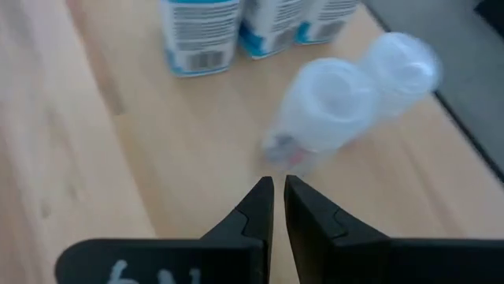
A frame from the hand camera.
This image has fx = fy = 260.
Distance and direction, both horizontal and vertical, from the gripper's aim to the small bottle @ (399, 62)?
right 2.0 in; up 2.0 in
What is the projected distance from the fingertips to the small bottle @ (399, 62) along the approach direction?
approximately 0.7 in
